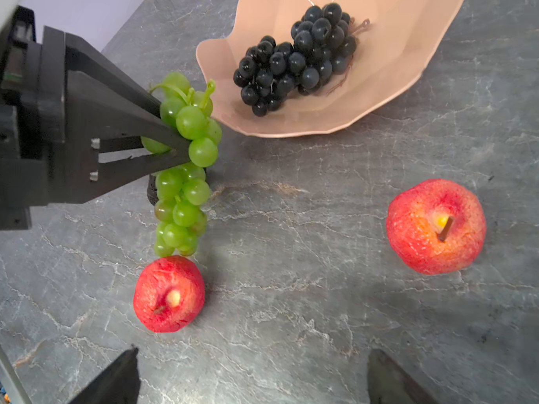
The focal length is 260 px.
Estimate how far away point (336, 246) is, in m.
0.226
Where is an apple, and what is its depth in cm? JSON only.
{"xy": [435, 217], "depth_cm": 16.4}
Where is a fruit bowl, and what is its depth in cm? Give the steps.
Location: (411, 14)
Edge pixels: (198, 62), (428, 62)
Span in pixels = 428 - 198 = 230 px
Physical span ≈ 23.1 cm
Depth = focal length × physical span / span in pixels = 260 × 23.1 / 230 = 26.1 cm
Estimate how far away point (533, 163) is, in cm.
20.0
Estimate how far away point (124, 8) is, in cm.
66.3
